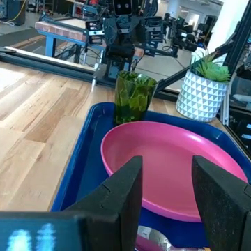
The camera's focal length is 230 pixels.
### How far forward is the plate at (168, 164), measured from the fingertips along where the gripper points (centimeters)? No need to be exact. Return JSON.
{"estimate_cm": 28}

